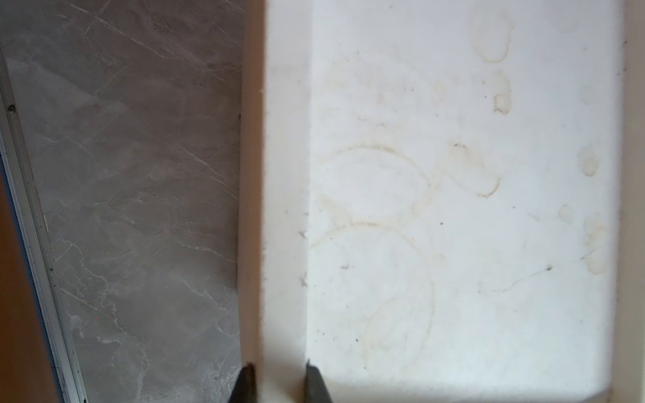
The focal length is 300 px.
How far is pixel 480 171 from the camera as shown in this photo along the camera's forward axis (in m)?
0.132

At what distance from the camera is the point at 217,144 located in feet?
1.130

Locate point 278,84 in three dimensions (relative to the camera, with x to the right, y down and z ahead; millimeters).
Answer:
(-13, -30, 82)

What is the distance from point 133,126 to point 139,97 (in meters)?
0.032

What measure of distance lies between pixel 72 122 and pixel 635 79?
1.463ft

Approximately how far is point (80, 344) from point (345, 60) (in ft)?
1.312

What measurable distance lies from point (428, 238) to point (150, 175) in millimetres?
316

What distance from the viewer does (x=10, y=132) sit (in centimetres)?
29.3

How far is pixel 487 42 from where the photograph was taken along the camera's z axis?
0.441 ft

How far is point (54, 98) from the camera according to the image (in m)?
0.301

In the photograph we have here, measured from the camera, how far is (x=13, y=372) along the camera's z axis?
259 mm

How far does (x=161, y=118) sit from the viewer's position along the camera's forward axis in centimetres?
32.9

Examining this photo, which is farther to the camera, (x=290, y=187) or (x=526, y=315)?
(x=526, y=315)

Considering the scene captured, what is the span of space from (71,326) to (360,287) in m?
0.371

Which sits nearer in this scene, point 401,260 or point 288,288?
point 288,288

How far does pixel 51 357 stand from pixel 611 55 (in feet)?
1.716

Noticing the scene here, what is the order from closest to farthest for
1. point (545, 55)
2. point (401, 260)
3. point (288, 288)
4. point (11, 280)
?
point (288, 288), point (401, 260), point (545, 55), point (11, 280)

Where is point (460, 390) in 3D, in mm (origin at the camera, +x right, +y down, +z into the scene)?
(55, 72, 126)

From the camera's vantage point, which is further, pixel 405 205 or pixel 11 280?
pixel 11 280

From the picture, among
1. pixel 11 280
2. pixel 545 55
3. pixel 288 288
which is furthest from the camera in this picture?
pixel 11 280

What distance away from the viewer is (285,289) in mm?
79

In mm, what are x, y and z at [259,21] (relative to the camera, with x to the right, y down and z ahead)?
(-18, -47, 84)

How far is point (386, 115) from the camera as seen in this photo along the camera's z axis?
0.119 metres
